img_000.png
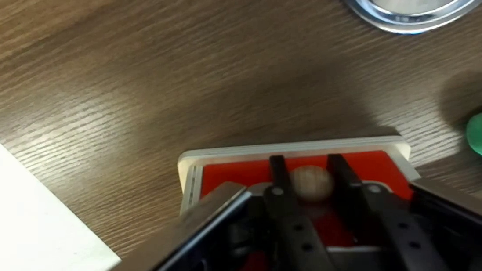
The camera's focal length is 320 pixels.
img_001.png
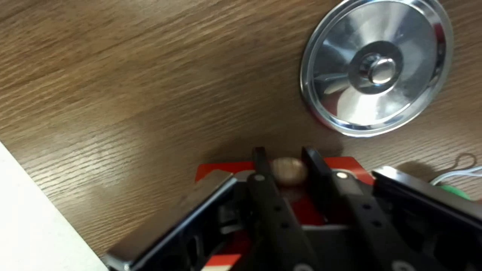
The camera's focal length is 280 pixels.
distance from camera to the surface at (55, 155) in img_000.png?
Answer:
8.4 inches
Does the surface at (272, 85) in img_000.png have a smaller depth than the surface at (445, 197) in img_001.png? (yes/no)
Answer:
no
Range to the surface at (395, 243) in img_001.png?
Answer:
3.1 inches
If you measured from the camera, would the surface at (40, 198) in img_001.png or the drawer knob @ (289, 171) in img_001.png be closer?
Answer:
the drawer knob @ (289, 171) in img_001.png
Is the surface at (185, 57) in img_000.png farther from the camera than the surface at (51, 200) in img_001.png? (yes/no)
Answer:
no
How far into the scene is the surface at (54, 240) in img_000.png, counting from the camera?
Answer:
10.2 inches
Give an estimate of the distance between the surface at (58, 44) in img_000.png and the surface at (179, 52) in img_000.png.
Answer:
2.5 inches
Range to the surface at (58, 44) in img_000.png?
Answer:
6.9 inches
